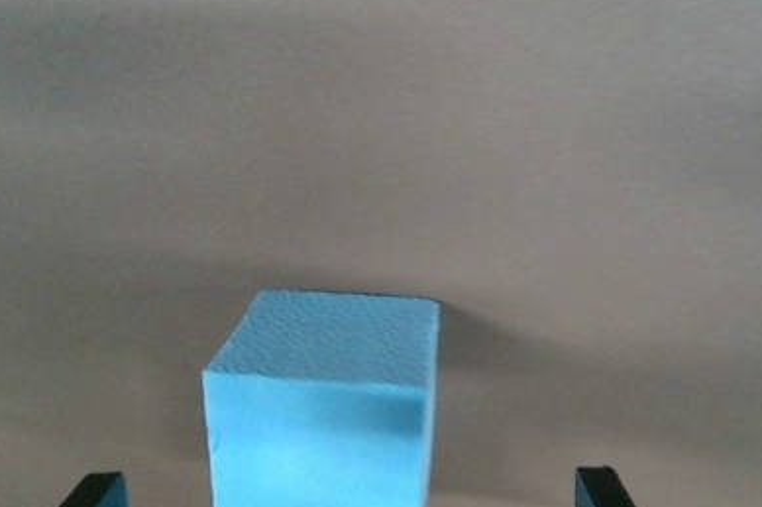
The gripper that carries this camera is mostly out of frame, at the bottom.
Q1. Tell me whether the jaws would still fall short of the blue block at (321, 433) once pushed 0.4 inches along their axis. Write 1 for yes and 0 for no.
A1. 1

